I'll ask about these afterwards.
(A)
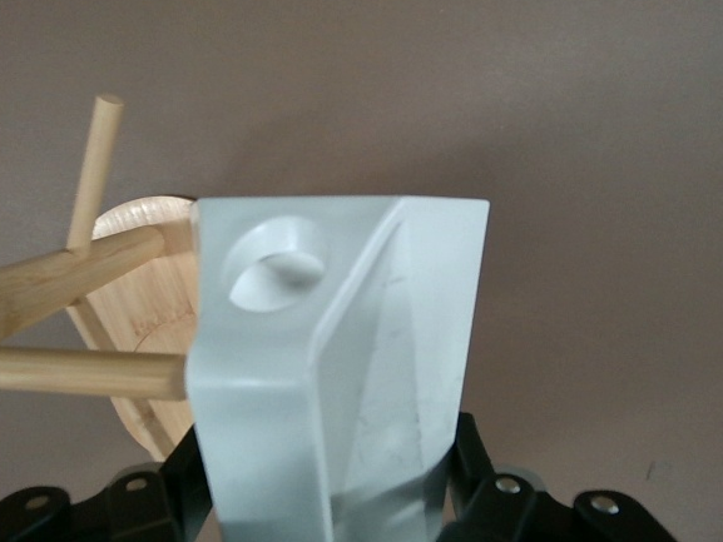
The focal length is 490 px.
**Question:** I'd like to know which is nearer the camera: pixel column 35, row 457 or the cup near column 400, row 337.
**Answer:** Should be the cup near column 400, row 337.

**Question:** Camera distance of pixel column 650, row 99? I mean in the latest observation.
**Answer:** Approximately 39.8 centimeters.

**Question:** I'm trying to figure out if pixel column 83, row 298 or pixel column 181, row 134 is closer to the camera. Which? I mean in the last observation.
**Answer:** Pixel column 83, row 298 is closer.

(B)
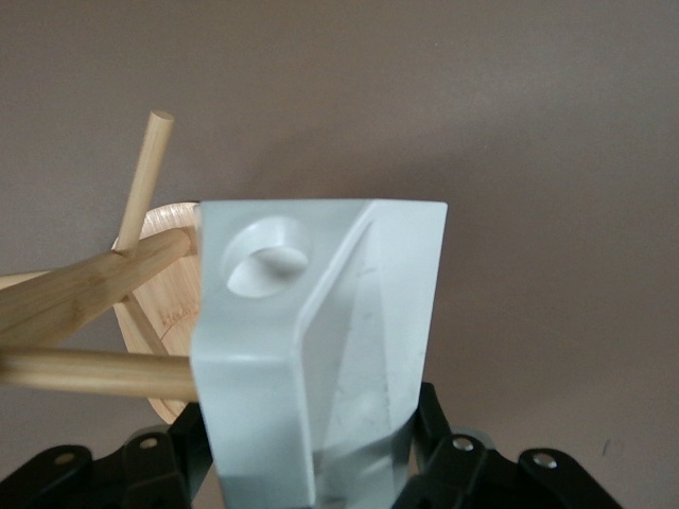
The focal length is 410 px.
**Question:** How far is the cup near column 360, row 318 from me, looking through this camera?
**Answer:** Around 12.1 centimeters.

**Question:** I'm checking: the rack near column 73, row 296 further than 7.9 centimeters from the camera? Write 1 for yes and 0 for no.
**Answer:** 1

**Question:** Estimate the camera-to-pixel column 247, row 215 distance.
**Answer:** Around 10.8 centimeters.

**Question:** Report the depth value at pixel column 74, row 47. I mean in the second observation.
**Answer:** 31.5 centimeters.

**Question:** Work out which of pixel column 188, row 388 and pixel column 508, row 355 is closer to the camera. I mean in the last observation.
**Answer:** Pixel column 188, row 388, I think.

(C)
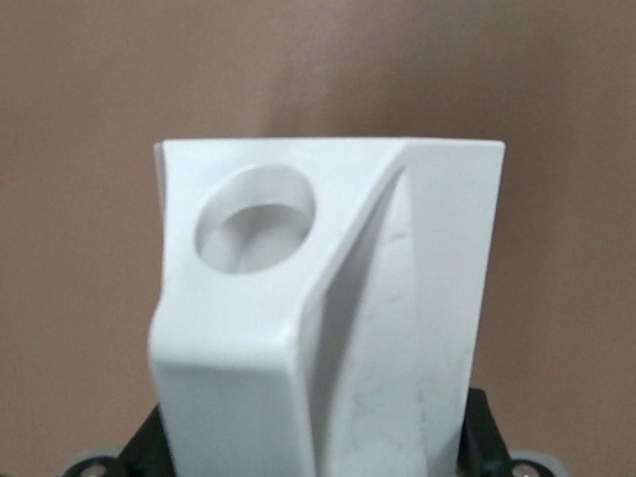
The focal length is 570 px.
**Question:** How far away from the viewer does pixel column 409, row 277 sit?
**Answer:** Around 11.7 centimeters.

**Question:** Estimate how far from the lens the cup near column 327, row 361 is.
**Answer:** Roughly 11.0 centimeters from the viewpoint.

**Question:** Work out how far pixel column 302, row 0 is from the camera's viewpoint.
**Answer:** It's roughly 55.7 centimeters from the lens.

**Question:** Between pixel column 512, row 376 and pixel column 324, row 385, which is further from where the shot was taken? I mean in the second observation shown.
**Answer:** It's pixel column 512, row 376.

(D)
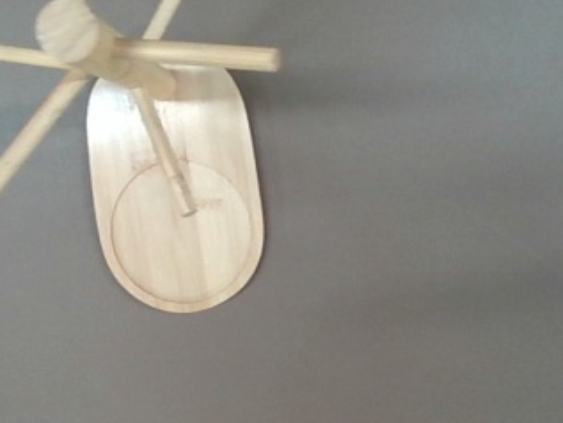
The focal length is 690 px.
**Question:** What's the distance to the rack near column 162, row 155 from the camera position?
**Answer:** 41.1 centimeters.

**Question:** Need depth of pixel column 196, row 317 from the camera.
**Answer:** Maybe 59.2 centimeters.

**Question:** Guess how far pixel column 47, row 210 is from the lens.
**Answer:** About 57.9 centimeters.

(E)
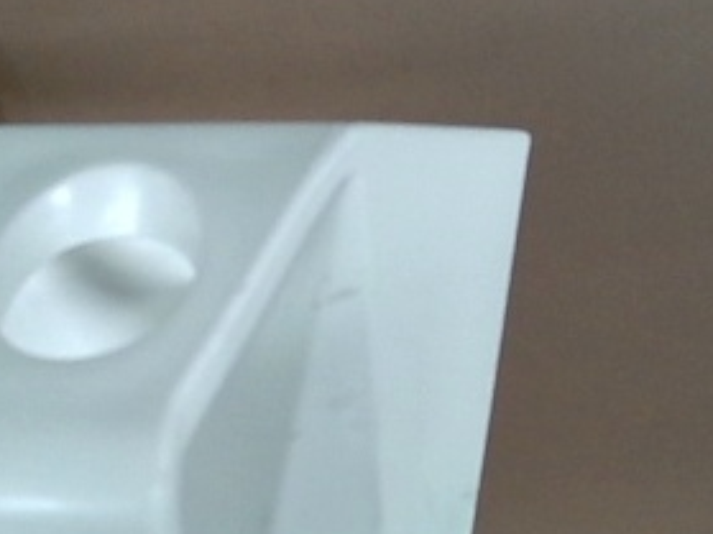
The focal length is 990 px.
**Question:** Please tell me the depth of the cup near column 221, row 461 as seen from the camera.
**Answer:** It's about 9.7 centimeters away.

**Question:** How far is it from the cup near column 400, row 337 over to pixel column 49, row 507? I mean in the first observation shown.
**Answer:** Roughly 8.5 centimeters in a straight line.

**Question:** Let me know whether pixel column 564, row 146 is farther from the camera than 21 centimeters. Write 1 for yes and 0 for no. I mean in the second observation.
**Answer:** 1

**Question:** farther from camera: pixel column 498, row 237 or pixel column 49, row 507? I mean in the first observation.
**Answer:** Looks like pixel column 498, row 237.

